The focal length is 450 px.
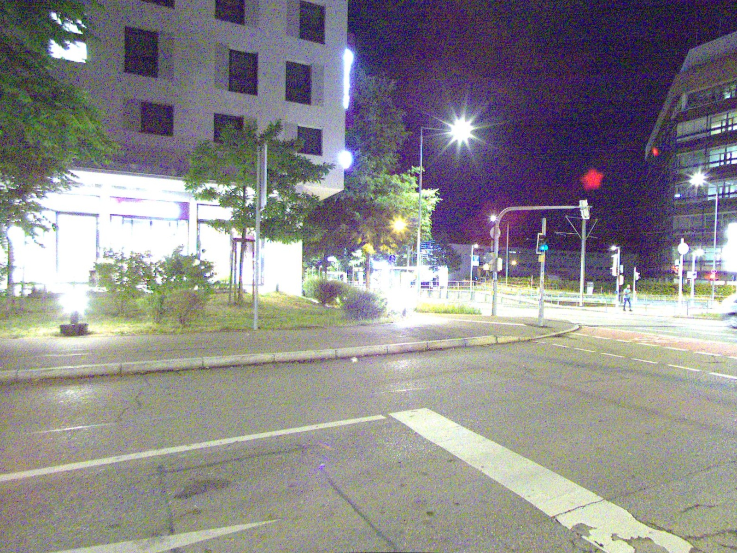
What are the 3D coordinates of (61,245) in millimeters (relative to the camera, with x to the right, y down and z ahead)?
(-11952, -1141, 18458)

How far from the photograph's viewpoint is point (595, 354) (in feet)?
28.7

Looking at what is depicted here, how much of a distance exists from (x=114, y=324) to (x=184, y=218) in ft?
38.0

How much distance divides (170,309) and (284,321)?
2.35 meters

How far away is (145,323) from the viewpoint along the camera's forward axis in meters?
9.23

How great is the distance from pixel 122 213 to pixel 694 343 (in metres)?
20.4

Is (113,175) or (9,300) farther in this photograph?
(113,175)

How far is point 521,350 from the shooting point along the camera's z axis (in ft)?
29.5

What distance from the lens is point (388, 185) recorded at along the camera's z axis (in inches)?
1246

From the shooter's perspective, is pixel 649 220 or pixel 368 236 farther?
pixel 649 220

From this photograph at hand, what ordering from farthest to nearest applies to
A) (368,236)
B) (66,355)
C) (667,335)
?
1. (368,236)
2. (667,335)
3. (66,355)

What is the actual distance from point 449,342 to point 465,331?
3.52 ft

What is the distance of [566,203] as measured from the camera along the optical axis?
2373 centimetres

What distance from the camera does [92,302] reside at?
12742mm

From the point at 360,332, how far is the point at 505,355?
3.08 m

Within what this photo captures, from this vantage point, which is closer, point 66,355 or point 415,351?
point 66,355

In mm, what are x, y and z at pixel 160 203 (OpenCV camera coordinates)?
(-8655, -2917, 19517)

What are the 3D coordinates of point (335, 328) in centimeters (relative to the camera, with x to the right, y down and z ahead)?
(-72, 110, 1000)

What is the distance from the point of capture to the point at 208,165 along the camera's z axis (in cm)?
1496

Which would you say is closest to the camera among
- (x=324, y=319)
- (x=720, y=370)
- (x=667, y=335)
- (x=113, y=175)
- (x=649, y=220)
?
(x=720, y=370)

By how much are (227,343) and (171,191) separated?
13.9m

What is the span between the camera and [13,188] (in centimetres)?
1064

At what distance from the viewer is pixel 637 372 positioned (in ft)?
22.7
